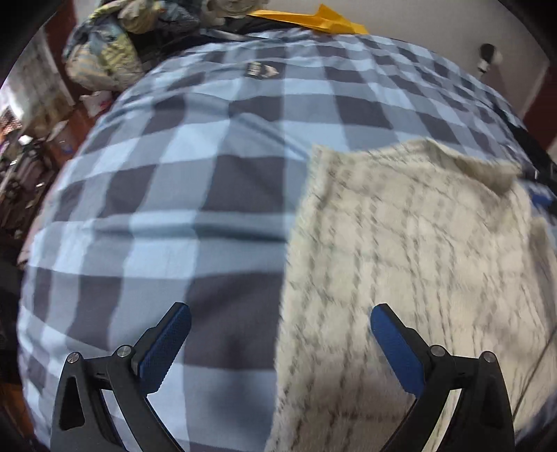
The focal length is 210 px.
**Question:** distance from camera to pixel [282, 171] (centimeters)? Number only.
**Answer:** 20.8

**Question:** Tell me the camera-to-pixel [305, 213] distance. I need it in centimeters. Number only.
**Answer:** 15.8

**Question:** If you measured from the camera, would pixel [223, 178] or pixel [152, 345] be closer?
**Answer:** pixel [152, 345]

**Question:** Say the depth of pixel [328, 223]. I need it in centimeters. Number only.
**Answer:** 15.9

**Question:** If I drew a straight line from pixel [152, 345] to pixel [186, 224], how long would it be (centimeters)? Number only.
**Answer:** 13.2

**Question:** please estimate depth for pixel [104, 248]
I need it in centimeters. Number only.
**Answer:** 17.2

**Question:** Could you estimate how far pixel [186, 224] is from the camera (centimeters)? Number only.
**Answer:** 18.1

